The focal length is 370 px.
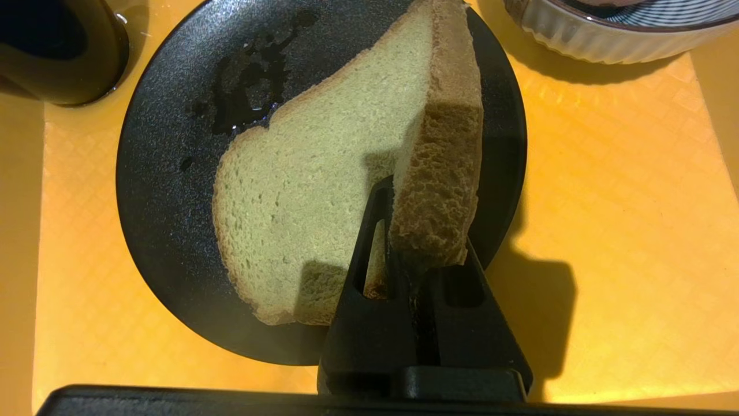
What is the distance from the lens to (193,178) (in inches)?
7.59

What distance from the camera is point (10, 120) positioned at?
0.705ft

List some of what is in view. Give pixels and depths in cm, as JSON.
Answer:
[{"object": "black plate", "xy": [168, 190], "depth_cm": 19.1}]

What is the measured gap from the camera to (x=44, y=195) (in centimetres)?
21.9

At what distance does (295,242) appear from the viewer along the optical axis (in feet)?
0.501

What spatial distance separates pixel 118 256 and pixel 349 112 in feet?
0.517

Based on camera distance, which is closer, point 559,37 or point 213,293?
point 559,37

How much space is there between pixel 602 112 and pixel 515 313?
10.4 cm

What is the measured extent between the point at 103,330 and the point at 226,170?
0.114 metres

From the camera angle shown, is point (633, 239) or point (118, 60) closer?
point (633, 239)

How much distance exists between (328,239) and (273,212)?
1.23 inches

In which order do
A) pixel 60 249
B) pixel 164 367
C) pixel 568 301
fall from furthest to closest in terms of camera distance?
pixel 60 249 > pixel 164 367 > pixel 568 301

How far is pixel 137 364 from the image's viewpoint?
0.191m

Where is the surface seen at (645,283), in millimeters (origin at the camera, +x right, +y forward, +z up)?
(121, 162, -34)

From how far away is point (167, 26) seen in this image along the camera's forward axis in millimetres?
226

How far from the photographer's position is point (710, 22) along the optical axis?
0.120 meters

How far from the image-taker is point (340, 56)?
0.195 metres

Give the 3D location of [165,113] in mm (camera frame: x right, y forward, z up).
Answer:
(-111, 199, 50)
